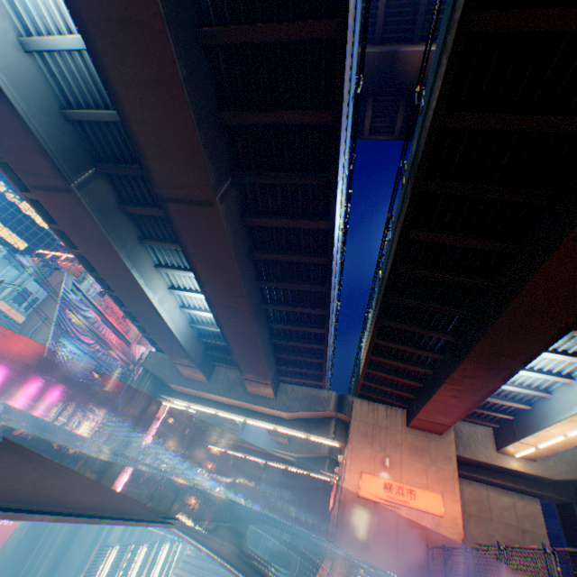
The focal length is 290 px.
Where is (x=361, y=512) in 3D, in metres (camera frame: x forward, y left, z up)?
(16.30, -4.15, -12.66)

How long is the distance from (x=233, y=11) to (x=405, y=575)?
23.4m

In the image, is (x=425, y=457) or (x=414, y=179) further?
(x=425, y=457)

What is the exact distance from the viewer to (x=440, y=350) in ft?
47.0

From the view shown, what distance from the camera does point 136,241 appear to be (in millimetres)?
13094

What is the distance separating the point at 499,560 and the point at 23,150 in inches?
791

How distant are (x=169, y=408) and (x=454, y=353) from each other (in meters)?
49.1

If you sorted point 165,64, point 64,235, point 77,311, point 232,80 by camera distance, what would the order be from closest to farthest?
point 165,64, point 232,80, point 64,235, point 77,311

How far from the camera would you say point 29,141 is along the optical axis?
8.85 meters

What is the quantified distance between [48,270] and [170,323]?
27008 mm

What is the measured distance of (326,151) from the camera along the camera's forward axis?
28.3 feet

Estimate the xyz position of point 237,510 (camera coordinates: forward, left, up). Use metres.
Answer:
(4.97, 0.88, -3.83)

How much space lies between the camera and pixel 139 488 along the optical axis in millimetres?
2318

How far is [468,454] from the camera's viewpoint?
59.2ft

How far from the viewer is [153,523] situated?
2.45 metres

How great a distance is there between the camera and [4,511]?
4.19ft

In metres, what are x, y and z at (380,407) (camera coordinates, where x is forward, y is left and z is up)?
(19.89, -6.37, -8.17)

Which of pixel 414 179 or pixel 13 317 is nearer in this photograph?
pixel 414 179

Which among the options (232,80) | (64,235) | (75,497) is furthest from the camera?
(64,235)

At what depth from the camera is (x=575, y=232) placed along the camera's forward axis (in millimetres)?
6719

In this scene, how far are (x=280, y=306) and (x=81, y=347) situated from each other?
30.3 metres

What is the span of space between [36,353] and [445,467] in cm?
3451

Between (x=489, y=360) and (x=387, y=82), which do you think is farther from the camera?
(x=387, y=82)
